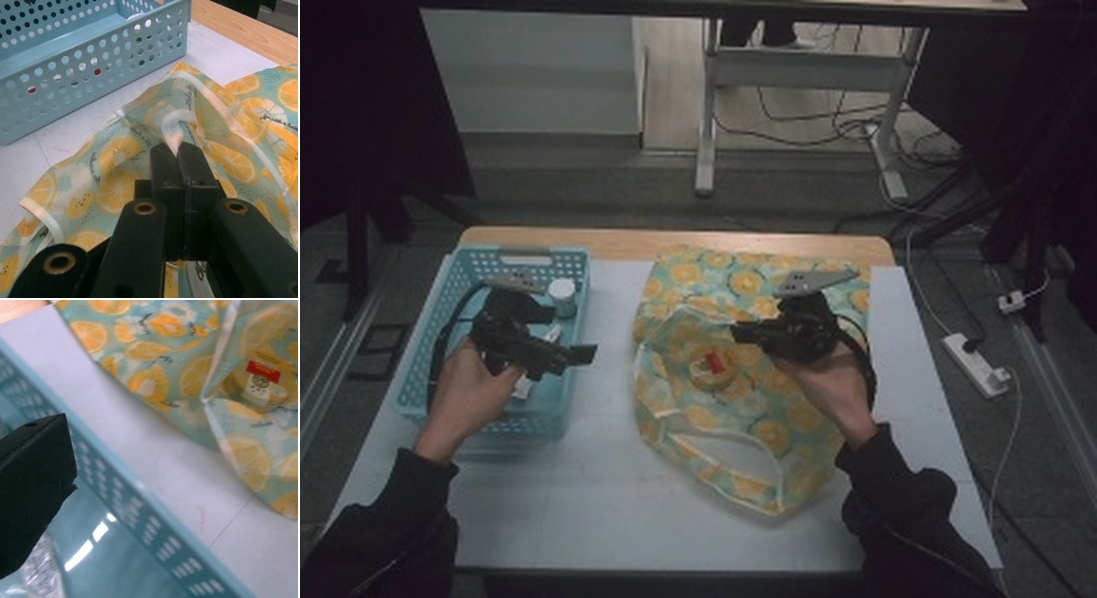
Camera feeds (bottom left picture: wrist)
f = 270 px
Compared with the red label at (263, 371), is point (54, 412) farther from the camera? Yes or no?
no
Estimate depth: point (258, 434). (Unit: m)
~0.205 m
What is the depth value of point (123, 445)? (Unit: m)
~0.244 m
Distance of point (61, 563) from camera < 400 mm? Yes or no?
yes
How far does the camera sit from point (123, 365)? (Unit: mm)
~255 mm
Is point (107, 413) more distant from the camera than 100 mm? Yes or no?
yes
